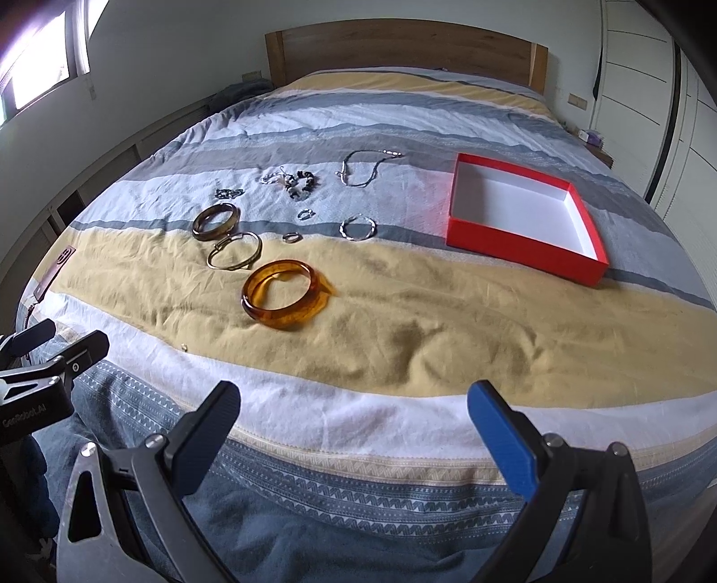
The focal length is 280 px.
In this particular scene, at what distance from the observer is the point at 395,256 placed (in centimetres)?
27.2

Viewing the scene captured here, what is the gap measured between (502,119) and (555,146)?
22.8cm

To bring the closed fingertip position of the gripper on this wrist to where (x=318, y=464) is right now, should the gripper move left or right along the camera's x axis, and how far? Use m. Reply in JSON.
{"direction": "left", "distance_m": 0.024}

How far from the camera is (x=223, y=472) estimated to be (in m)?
0.147

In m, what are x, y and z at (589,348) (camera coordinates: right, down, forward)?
(0.227, 0.044, 0.192)

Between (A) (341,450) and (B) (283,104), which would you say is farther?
(B) (283,104)

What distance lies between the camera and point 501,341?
0.208 meters

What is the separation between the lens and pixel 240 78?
56.80 inches

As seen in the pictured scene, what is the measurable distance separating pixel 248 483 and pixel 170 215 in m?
0.432

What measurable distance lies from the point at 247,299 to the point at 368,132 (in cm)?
49.8

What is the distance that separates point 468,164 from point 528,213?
0.127 metres

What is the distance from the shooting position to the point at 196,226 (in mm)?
345

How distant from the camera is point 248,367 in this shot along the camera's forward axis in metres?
0.203

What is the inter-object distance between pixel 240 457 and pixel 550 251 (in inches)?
13.31

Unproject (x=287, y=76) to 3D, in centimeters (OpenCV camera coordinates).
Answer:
(-46.4, -155.7, 138.2)

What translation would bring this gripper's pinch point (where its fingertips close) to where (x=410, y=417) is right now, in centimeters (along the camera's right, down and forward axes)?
(3.7, 4.2, 4.5)

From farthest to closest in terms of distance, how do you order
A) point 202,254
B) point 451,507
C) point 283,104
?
1. point 283,104
2. point 202,254
3. point 451,507

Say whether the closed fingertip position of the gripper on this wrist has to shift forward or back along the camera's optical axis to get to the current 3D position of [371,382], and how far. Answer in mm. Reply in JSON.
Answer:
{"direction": "forward", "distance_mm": 68}

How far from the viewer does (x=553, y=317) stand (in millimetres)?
219

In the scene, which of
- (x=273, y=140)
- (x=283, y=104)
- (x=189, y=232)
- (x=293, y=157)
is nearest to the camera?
(x=189, y=232)

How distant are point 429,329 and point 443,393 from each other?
5.5cm

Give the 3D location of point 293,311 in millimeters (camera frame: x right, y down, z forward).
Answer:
(-51, 8, 228)

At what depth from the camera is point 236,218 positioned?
348mm

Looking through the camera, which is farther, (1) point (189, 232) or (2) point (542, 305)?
(1) point (189, 232)

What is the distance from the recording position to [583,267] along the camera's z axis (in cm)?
22.8

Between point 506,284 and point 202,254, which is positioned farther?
point 202,254

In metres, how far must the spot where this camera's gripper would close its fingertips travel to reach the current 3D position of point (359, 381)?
0.072
